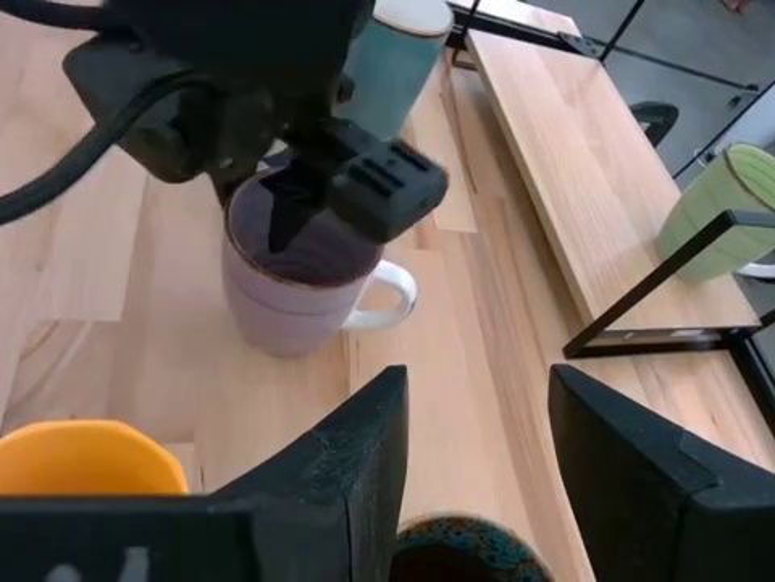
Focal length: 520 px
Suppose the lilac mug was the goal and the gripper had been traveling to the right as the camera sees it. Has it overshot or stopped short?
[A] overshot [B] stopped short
A
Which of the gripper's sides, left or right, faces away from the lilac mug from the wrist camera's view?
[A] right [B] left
A
